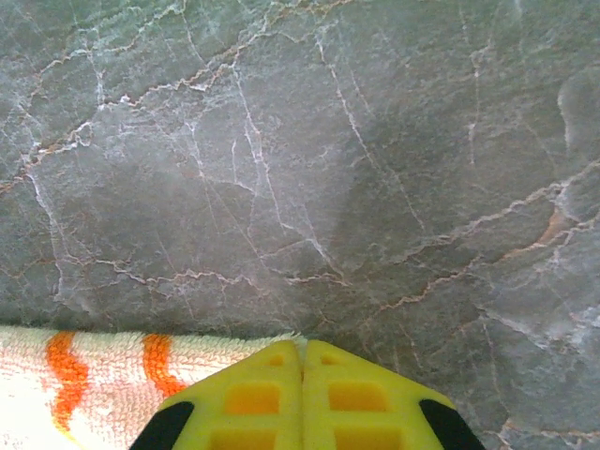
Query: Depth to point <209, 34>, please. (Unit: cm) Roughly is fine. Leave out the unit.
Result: 9
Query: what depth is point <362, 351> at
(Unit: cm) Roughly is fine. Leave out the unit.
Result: 9
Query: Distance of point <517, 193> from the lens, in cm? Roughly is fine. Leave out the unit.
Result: 8
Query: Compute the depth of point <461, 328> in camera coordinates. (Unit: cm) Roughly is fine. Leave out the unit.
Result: 9
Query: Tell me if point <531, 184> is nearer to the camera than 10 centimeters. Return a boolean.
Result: true
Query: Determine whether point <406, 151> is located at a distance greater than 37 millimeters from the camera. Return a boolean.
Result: true
